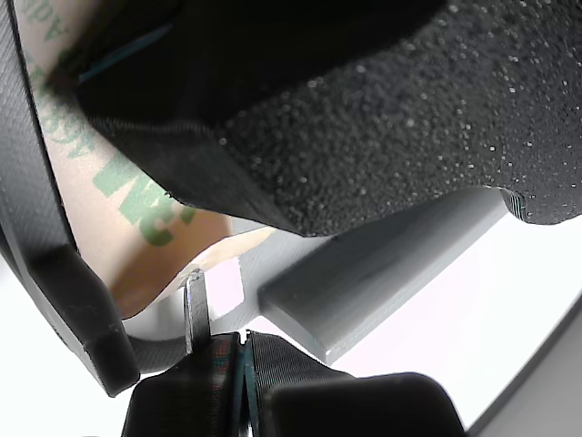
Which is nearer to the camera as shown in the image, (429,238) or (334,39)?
(334,39)

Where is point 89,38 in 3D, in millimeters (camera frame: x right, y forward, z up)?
(-29, 78, 27)

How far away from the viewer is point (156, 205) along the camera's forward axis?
0.339 ft

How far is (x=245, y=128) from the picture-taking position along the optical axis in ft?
0.200

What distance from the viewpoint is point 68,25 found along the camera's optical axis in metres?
0.075

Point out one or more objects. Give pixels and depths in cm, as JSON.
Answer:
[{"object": "tray", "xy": [364, 282], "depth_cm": 13.8}, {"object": "printed beige tape", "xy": [127, 196], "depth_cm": 9.8}]

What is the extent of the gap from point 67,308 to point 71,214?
16 mm

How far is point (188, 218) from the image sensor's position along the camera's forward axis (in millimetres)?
110

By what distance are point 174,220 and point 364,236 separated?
0.055 m

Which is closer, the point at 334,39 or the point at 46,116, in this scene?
the point at 334,39

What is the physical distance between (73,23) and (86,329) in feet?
0.137

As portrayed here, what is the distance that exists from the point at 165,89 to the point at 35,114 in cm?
2.5

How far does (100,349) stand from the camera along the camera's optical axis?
3.16 inches

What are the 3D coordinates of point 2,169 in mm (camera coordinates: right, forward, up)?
(-42, 79, 9)

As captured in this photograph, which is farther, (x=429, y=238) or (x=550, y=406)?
(x=550, y=406)

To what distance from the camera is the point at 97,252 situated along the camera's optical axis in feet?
0.321

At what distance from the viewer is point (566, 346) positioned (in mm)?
749

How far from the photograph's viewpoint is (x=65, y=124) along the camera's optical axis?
0.082m
